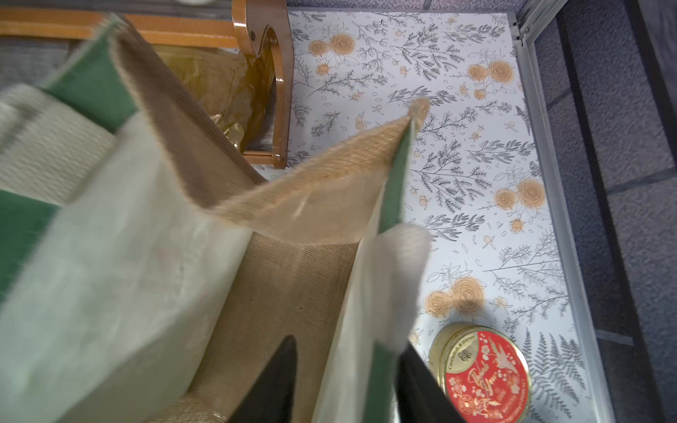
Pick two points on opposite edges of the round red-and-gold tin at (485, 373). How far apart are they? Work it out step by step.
Actual size: about 10.2 cm
Endpoints: (438, 373), (528, 373)
Size in pixels = 528 - 438 = 90 px
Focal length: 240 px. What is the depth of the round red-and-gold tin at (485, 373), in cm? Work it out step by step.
Depth = focal length * actual size / size in pixels = 240 * 10.2 / 90 = 27.2 cm
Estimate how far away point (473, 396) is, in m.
0.256
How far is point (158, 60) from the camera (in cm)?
9.8
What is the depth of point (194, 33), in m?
0.197
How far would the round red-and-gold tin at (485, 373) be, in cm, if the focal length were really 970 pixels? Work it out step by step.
Depth = focal length * actual size / size in pixels = 970 * 10.2 / 90 = 109.9 cm
